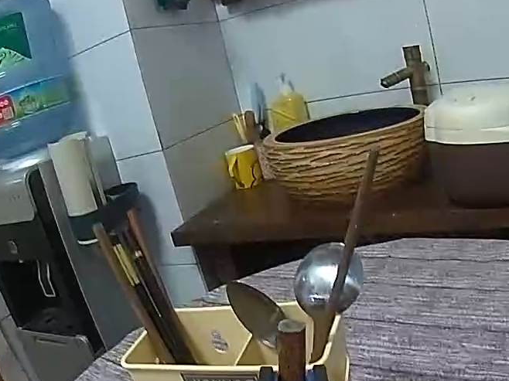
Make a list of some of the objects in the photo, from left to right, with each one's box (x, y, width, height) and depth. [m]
yellow cup: [225, 144, 38, 45], 1.269 m
metal spoon: [225, 281, 61, 70], 0.320 m
woven basin sink: [263, 106, 162, 94], 0.899 m
metal ladle: [294, 146, 85, 217], 0.302 m

